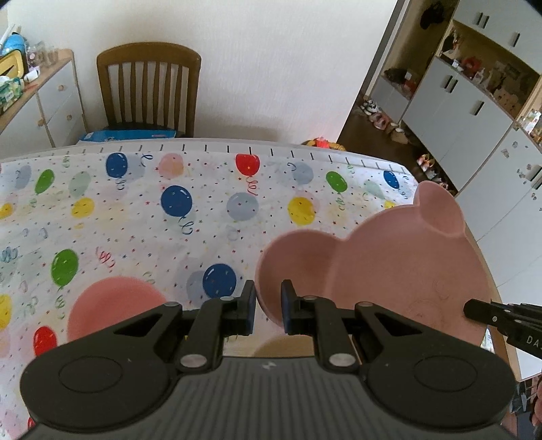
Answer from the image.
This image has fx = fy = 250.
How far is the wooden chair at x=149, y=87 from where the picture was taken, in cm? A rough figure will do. around 84 cm
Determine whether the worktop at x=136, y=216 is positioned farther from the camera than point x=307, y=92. no
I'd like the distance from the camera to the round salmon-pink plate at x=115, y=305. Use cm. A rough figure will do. around 21 cm
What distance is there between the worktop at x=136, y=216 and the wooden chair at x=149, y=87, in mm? around 822 mm
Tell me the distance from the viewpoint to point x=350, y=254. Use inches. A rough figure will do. around 7 in
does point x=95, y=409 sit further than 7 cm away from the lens no
